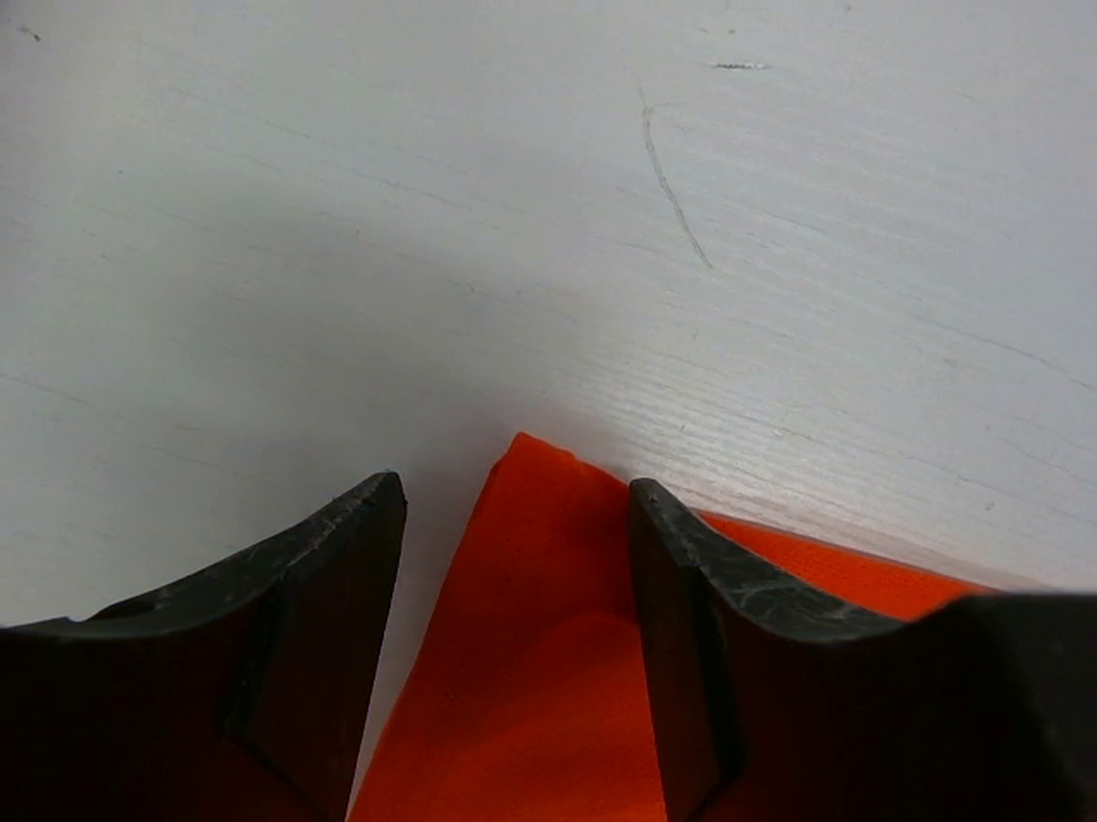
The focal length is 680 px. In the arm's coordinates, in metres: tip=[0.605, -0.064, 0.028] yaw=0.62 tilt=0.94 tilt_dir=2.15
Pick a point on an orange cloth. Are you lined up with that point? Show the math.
Orange cloth: at (520, 723)
Spot straight below the gripper: (511, 492)
Offset right in the image ≈ 0.002 m
Offset up in the image ≈ -0.052 m
Image right, in the arm's axes = (cos(yaw), sin(yaw)) = (cos(0.62), sin(0.62)) = (0.814, 0.581)
Image up, in the arm's axes = (-sin(yaw), cos(yaw)) = (-0.581, 0.814)
Move = offset right × image right + offset up × image up = 0.002 × (0.814, 0.581) + (-0.052) × (-0.581, 0.814) = (0.032, -0.041) m
New position = tip + move = (0.605, -0.064) + (0.032, -0.041) = (0.637, -0.105) m
Distance to move = √(0.032² + (-0.041)²) = 0.052 m
Lined up (within 0.02 m)? 0.052 ≥ 0.02, so no
